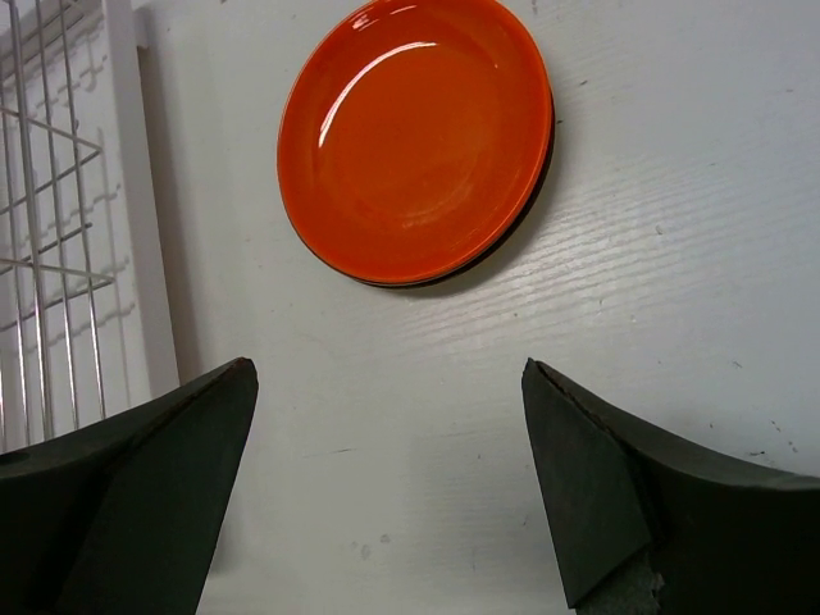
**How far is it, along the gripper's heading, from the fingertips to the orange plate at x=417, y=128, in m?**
0.163 meters

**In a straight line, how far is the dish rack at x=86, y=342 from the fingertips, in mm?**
326 millimeters

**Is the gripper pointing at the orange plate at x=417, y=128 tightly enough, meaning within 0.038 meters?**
yes

